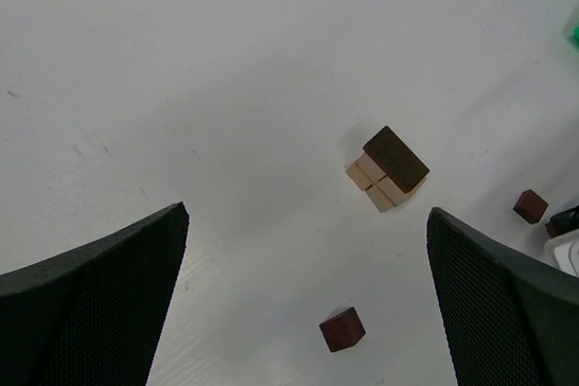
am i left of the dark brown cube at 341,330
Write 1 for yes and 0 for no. 1
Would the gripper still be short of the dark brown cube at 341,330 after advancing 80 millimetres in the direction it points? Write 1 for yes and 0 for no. 0
